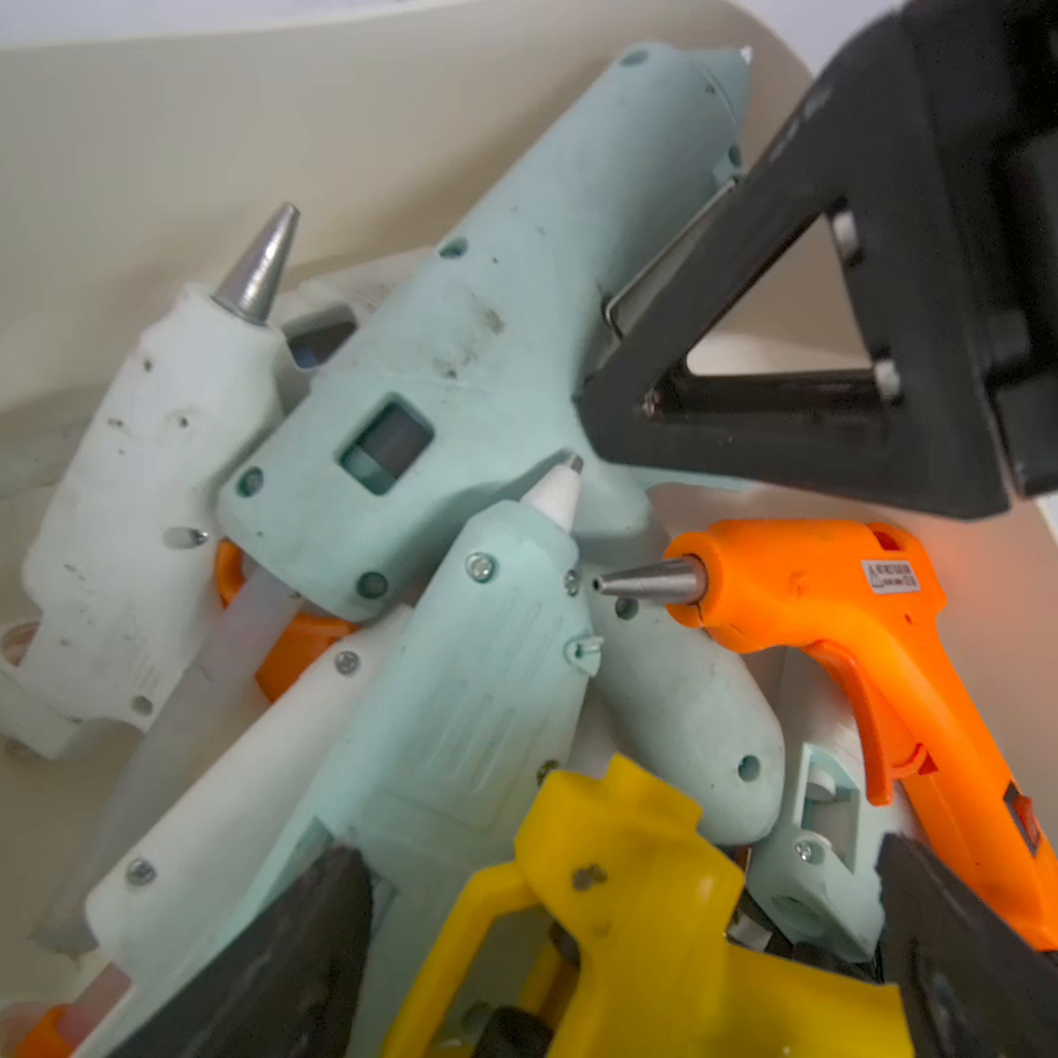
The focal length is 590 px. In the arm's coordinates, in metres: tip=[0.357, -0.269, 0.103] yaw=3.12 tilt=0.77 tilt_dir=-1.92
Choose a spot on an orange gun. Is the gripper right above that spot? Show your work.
Orange gun: pixel (833, 595)
Where the gripper would land: (609, 867)
Error right in the picture ≈ 0.056 m
Error up in the picture ≈ 0.044 m
Picture right, in the arm's axes = (cos(yaw), sin(yaw)) = (cos(3.12), sin(3.12)) = (-1.000, 0.022)
Picture up, in the arm's axes = (-sin(yaw), cos(yaw)) = (-0.022, -1.000)
Move = error right · picture right + error up · picture up = 0.056 · (-1.000, 0.022) + 0.044 · (-0.022, -1.000) = (-0.057, -0.043) m
Goal = tip + move = (0.357, -0.269) + (-0.057, -0.043) = (0.300, -0.312) m
Length of the move = √((-0.057)² + (-0.043)²) = 0.071 m
Lined up (within 0.02 m)? 0.071 ≥ 0.02, so no
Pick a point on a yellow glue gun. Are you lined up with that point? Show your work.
Yellow glue gun: pixel (650, 971)
Where the gripper would land: (609, 867)
Error right in the picture ≈ 0.000 m
Error up in the picture ≈ -0.008 m
Picture right, in the arm's axes = (cos(yaw), sin(yaw)) = (cos(3.12), sin(3.12)) = (-1.000, 0.022)
Picture up, in the arm's axes = (-sin(yaw), cos(yaw)) = (-0.022, -1.000)
Move = error right · picture right + error up · picture up = 0.000 · (-1.000, 0.022) + (-0.008) · (-0.022, -1.000) = (0.000, 0.008) m
Goal = tip + move = (0.357, -0.269) + (0.000, 0.008) = (0.357, -0.261) m
Length of the move = √(0.000² + 0.008²) = 0.008 m
Lined up (within 0.02 m)? 0.008 < 0.02, so yes
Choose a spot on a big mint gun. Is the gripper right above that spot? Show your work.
Big mint gun: pixel (467, 367)
Where the gripper would land: (609, 867)
Error right in the picture ≈ -0.026 m
Error up in the picture ≈ 0.083 m
Picture right, in the arm's axes = (cos(yaw), sin(yaw)) = (cos(3.12), sin(3.12)) = (-1.000, 0.022)
Picture up, in the arm's axes = (-sin(yaw), cos(yaw)) = (-0.022, -1.000)
Move = error right · picture right + error up · picture up = -0.026 · (-1.000, 0.022) + 0.083 · (-0.022, -1.000) = (0.024, -0.084) m
Goal = tip + move = (0.357, -0.269) + (0.024, -0.084) = (0.381, -0.353) m
Length of the move = √(0.024² + (-0.084)²) = 0.087 m
Lined up (within 0.02 m)? 0.087 ≥ 0.02, so no
